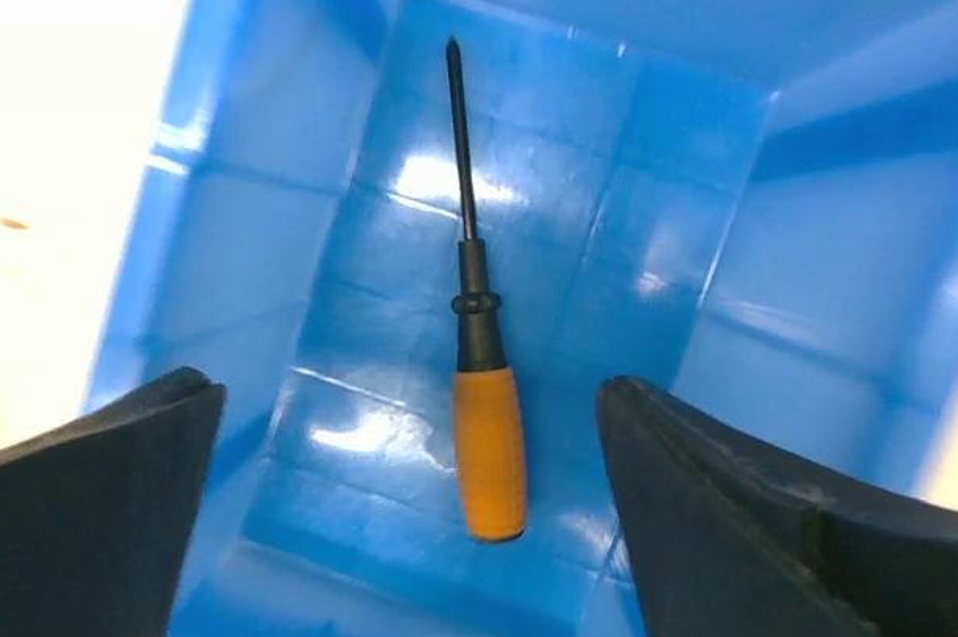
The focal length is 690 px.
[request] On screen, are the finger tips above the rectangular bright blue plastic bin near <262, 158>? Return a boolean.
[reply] False.
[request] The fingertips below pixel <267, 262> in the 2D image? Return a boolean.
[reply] True.
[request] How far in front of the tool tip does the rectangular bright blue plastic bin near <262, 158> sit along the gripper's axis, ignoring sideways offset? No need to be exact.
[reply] 2 inches.
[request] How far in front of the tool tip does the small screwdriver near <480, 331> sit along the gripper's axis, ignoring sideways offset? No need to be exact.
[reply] 2 inches.
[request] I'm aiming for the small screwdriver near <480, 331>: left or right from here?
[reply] Right.
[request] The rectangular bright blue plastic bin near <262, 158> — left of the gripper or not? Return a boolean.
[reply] True
